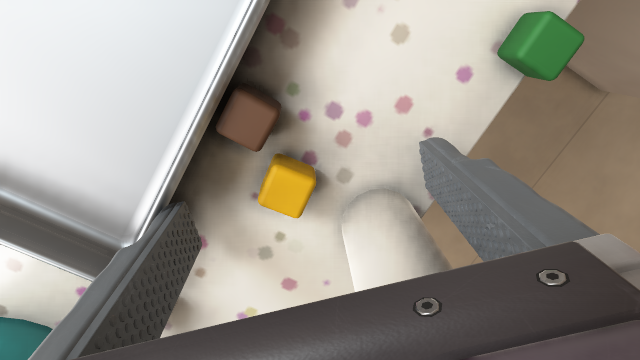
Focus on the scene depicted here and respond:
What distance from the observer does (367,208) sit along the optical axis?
7.51 inches

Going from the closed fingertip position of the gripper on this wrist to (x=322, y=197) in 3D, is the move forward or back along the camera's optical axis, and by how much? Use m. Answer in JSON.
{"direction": "forward", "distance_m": 0.022}

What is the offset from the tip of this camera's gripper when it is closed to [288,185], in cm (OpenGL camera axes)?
(-0.8, 0.4, 0.5)

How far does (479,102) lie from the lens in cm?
19.5

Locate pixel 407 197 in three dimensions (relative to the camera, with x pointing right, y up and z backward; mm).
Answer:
(46, -9, -210)

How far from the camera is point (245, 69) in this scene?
184mm

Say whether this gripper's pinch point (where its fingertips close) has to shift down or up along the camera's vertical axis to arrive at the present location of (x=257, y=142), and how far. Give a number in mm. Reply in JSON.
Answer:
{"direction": "up", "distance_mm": 23}

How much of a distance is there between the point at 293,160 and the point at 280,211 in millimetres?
26

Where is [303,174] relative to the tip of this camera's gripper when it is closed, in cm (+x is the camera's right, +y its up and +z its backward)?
(-0.1, 0.9, 0.4)

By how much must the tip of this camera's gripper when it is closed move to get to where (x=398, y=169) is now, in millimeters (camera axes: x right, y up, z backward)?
(46, 12, -19)

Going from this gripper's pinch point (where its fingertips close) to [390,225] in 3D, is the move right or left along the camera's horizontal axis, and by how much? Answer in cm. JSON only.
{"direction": "right", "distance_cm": 3.6}

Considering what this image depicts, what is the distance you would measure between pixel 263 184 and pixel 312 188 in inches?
0.89

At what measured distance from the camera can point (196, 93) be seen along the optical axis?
0.18m

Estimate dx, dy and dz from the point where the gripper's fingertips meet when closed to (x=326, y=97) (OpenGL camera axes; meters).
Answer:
(0.009, 0.046, -0.004)

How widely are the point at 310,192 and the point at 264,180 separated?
0.02 meters

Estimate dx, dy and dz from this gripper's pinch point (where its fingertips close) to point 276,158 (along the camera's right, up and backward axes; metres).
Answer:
(-0.014, 0.017, -0.002)

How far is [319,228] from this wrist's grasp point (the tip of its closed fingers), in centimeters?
3.5

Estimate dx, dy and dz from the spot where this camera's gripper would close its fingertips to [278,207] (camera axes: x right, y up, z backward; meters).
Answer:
(-0.013, -0.006, 0.001)

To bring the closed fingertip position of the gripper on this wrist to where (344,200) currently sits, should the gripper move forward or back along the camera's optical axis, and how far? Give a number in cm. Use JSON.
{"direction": "forward", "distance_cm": 2.4}

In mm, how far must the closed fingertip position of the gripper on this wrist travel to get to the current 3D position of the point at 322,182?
21
